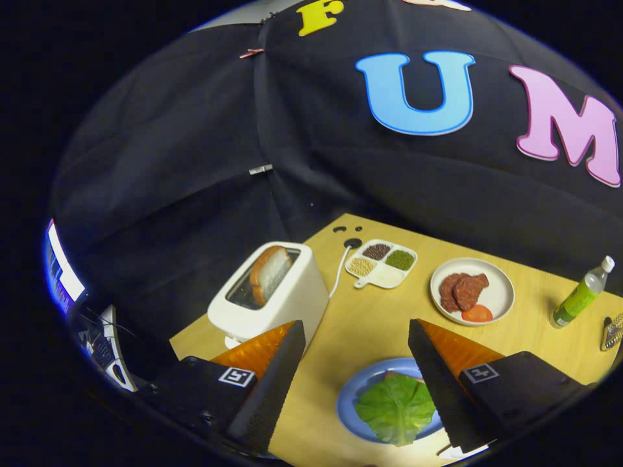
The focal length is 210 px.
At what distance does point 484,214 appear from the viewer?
43.4 cm

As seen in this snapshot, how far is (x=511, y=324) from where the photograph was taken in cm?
24.0

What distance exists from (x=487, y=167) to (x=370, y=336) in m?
0.526

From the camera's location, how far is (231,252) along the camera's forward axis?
0.890m

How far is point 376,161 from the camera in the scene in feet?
2.015

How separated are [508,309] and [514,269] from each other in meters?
0.169

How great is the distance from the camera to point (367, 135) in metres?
0.574

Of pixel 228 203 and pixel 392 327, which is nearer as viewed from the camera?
pixel 392 327

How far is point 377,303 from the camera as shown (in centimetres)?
41.5

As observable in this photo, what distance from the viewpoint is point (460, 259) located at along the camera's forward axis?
411 mm

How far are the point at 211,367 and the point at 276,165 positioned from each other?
945 millimetres

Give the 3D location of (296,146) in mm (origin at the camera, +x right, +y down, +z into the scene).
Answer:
(-77, -412, 818)

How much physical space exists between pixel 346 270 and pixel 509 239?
477mm

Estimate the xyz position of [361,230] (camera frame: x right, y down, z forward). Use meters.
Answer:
(0.160, -0.011, 0.676)

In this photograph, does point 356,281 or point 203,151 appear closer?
point 356,281

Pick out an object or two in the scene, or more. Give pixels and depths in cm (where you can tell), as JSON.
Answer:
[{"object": "green bottle", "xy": [580, 295]}, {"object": "divided tray", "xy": [385, 275], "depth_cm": 45.8}, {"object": "blue plate", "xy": [353, 395], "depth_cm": 24.4}, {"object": "white plate", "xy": [499, 295], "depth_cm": 30.9}, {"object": "desk", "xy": [360, 311], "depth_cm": 40.8}, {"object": "toaster", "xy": [272, 298], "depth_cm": 28.3}]

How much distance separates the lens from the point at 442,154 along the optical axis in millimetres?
441
